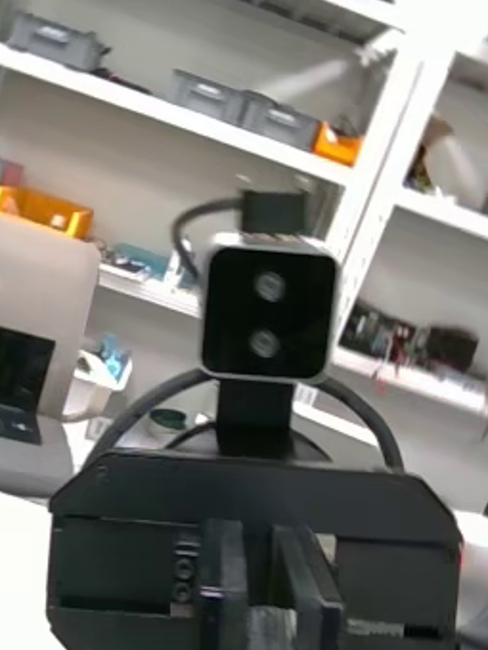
> quick q: pixel (184, 450) under 0.34 m from the cam?
Options: No | Yes
Yes
> Distance of pixel (293, 121) from the lens?
Options: 2.6 m | 5.0 m
2.6 m
> Pixel (310, 605) or pixel (372, 100): which one is farther away from the camera?
Options: pixel (310, 605) | pixel (372, 100)
pixel (372, 100)
> Range to pixel (140, 64)?
Options: 4.3 m | 2.7 m
2.7 m
> pixel (425, 364) further than 1 m from cam
Options: No | Yes
Yes
> Depth of pixel (272, 58) from the viewer?
Options: 12.3 m | 5.8 m | 2.8 m | 26.1 m
2.8 m
